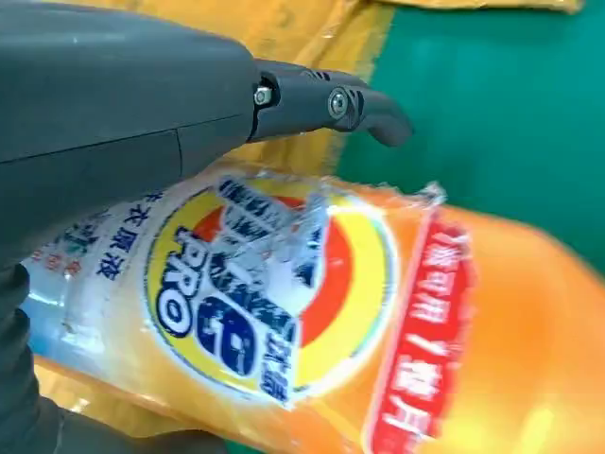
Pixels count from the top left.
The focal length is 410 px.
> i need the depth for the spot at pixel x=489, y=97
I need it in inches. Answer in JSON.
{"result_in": 7.4}
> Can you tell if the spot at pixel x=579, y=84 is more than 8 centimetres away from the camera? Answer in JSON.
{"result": true}
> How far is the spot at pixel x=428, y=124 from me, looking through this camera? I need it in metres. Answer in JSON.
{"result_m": 0.189}
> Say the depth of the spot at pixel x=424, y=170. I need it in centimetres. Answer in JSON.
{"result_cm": 17.8}
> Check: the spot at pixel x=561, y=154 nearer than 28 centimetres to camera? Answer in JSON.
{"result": true}
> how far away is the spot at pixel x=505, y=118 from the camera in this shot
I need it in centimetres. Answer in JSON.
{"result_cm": 18.1}
